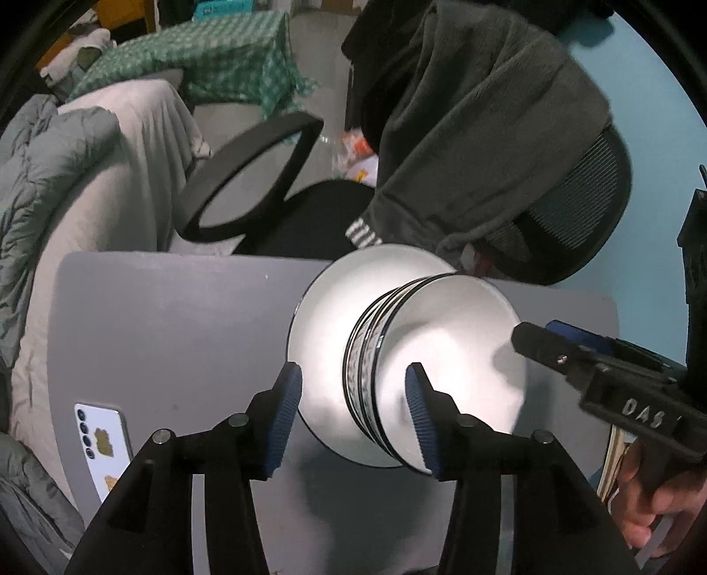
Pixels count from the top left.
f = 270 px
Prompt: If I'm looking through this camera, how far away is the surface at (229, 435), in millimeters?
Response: Approximately 68 millimeters.

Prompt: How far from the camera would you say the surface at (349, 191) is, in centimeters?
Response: The surface at (349, 191) sits about 47.5 centimeters away.

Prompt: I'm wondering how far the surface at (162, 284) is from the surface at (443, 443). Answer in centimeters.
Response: 22.6 centimeters

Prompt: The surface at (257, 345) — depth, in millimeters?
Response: Approximately 200 millimeters.

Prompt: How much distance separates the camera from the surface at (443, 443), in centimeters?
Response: Estimated at 7.1 centimeters.

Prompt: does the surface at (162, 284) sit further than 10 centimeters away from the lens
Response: Yes.

